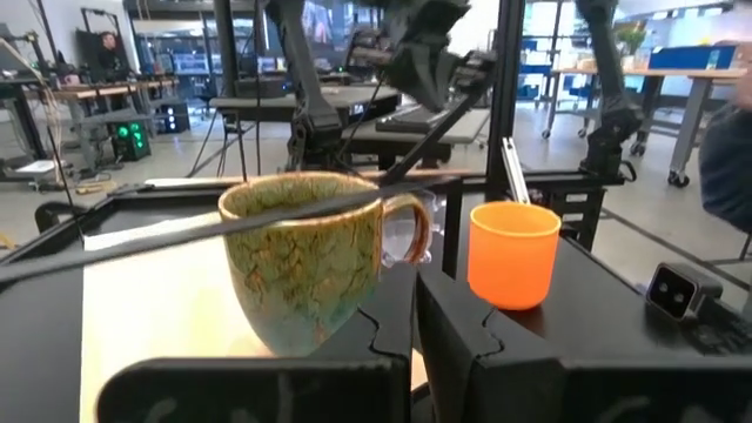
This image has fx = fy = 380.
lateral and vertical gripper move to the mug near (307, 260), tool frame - Left: 49 mm, down: 38 mm.
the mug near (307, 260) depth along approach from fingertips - 88 mm.
